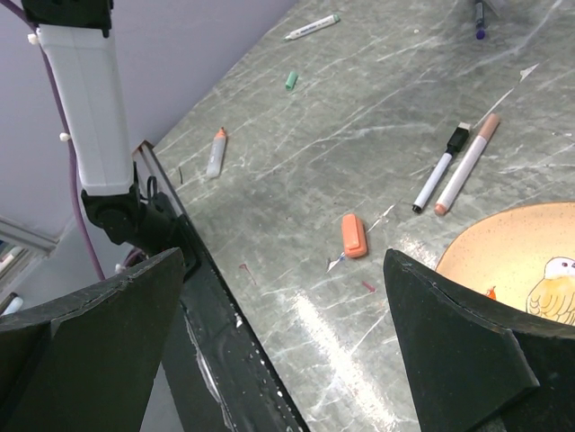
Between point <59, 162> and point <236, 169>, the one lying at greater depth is point <59, 162>.
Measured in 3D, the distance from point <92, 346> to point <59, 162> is 736 mm.
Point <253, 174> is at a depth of 530 mm.
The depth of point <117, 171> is 414 mm.
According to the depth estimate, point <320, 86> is 547 mm from the camera.
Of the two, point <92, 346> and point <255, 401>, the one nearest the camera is point <92, 346>.
